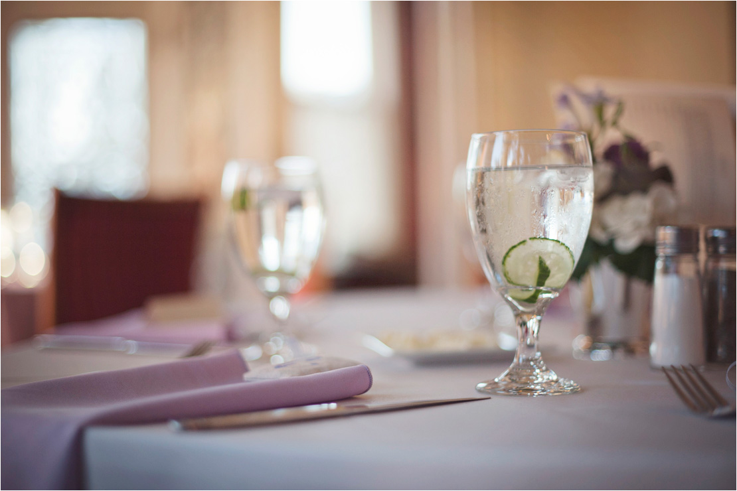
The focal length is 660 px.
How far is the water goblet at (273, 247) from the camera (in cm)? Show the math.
Edges: (255, 161), (285, 361)
Actual size across the view ≈ 24.2 cm
Apparent size = √((285 - 255)² + (361 - 161)²) = 202 px
Distance = focal length × actual size / apparent size = 660 × 24.2 / 202 = 79.1 cm
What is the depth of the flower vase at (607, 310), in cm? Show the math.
Edges: (607, 260), (607, 360)
Actual size across the view ≈ 12.5 cm
Apparent size = 360 - 260 = 100 px
Distance = focal length × actual size / apparent size = 660 × 12.5 / 100 = 82.5 cm
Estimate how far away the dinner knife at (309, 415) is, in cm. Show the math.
Edges: (176, 429), (477, 397)
Actual size across the view ≈ 19.6 cm
Apparent size = √((477 - 176)² + (429 - 397)²) = 303 px
Distance = focal length × actual size / apparent size = 660 × 19.6 / 303 = 42.7 cm
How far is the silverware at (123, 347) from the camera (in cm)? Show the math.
Edges: (32, 341), (210, 350)
Actual size across the view ≈ 23.0 cm
Apparent size = √((210 - 32)² + (350 - 341)²) = 178 px
Distance = focal length × actual size / apparent size = 660 × 23.0 / 178 = 85.3 cm
